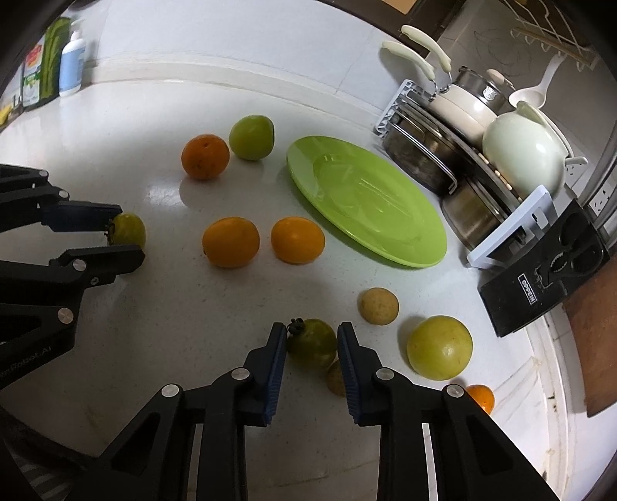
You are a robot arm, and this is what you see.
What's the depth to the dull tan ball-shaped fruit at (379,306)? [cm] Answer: 16.8 cm.
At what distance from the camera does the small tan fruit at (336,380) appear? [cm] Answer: 13.1 cm.
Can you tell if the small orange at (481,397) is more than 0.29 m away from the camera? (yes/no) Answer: No.
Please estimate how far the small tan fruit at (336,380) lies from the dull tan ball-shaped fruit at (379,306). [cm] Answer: 6.4 cm.
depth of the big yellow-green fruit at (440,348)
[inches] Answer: 5.6 in.
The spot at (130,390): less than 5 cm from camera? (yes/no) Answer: No.
